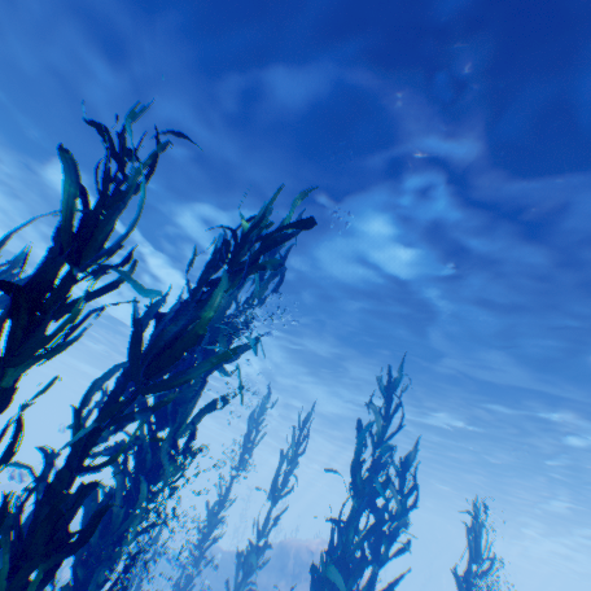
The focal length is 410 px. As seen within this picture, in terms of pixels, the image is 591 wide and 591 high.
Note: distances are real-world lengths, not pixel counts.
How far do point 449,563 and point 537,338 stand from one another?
48.8 metres

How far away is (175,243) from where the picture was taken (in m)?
15.3

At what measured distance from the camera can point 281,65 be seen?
8.03 metres

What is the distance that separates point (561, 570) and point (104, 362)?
2356 inches

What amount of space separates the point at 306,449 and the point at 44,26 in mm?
38240

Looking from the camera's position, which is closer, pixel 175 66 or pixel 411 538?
pixel 175 66

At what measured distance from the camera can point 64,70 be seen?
1043 centimetres

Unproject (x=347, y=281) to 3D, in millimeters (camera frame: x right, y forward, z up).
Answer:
(1681, 12978, 372)

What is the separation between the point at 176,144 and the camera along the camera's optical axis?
10946 millimetres

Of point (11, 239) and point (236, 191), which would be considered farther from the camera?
point (236, 191)

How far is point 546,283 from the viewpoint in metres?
9.68

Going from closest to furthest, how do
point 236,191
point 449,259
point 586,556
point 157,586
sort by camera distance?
point 449,259 → point 236,191 → point 157,586 → point 586,556

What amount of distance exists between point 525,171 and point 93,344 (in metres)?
35.4

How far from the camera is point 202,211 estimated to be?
13.0m

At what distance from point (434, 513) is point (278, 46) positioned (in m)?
51.6

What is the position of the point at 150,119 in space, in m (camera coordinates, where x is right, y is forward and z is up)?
(-3.41, 10.60, 4.14)

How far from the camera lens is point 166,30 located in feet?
27.7

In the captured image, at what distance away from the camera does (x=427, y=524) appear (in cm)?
4973

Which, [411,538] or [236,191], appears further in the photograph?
[411,538]

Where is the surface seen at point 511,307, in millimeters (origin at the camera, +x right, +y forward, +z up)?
(5865, 10895, -364)

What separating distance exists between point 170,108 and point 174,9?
227 cm

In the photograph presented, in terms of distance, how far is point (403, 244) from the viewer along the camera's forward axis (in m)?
10.6

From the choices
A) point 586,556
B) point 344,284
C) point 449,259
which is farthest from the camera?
point 586,556
